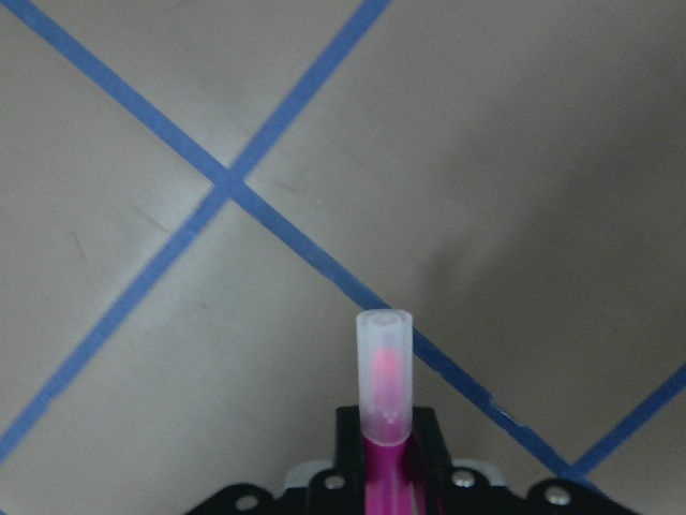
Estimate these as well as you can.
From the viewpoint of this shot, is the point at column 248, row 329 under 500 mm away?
yep
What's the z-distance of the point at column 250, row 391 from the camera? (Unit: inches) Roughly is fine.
approximately 10 in
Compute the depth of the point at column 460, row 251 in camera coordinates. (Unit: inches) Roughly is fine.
approximately 10 in
